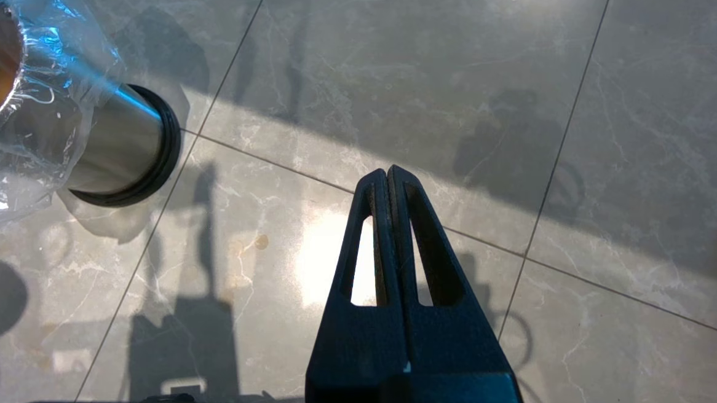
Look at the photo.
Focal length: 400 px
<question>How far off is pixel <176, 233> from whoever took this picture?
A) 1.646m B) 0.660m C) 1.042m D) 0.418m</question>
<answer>B</answer>
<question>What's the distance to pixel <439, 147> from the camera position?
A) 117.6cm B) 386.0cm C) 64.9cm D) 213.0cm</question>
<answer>C</answer>
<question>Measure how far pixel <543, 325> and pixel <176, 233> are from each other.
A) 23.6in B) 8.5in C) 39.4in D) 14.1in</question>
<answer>A</answer>
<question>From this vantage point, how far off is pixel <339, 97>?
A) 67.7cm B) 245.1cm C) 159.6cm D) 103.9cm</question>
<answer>A</answer>
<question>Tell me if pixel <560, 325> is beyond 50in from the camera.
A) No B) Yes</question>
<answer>A</answer>
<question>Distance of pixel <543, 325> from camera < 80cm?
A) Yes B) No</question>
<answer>A</answer>
